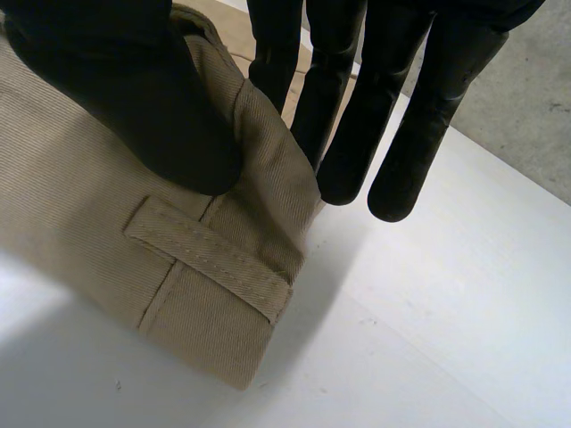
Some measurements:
Okay, point x=467, y=136 versus the waistband at x=210, y=308: which one's closer to the camera? Format: JSON

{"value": "waistband at x=210, y=308"}

How far is point x=133, y=236 from where the picture was taken, in cm? Format: JSON

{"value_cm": 10.5}

distance camera point x=344, y=335
[cm] Format: JSON

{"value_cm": 15.7}

Using depth, how far is point x=311, y=129 from the waistband at x=210, y=308, in cm? Format: JSON

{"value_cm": 8.4}

the depth at point x=156, y=372, in cm? Format: JSON

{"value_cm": 11.3}

Using depth, how far is point x=160, y=284 from point x=416, y=286, in cm? Format: JSON

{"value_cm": 15.8}

Tell me the distance from the camera to point x=416, y=286. [cm] Format: JSON

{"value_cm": 20.9}

Given point x=311, y=129 and point x=160, y=284, return the one farther from the camera. Format: JSON

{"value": "point x=311, y=129"}

